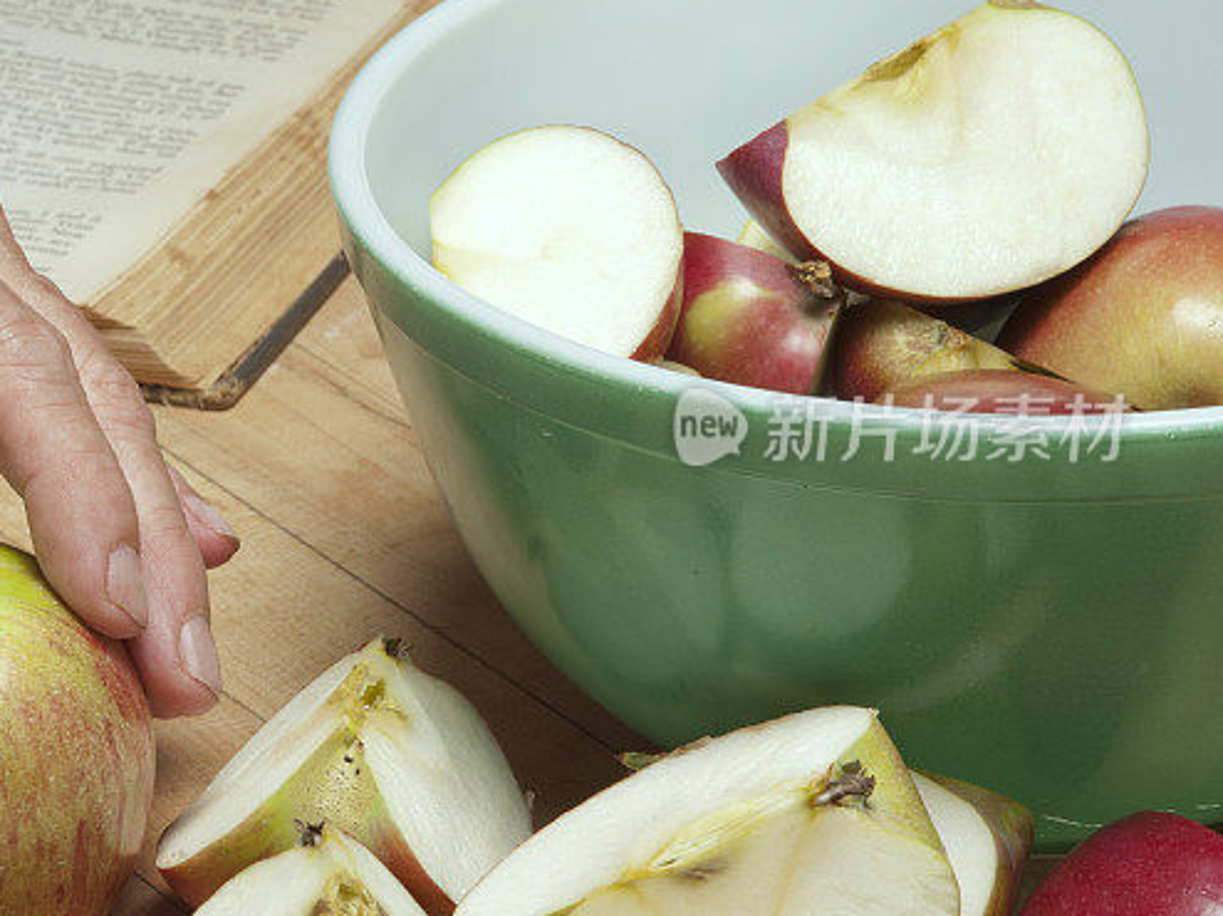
Query: What gripper opening do I need for the apple slice at column 956, row 157? Round it.
Result: About 0.04 m.
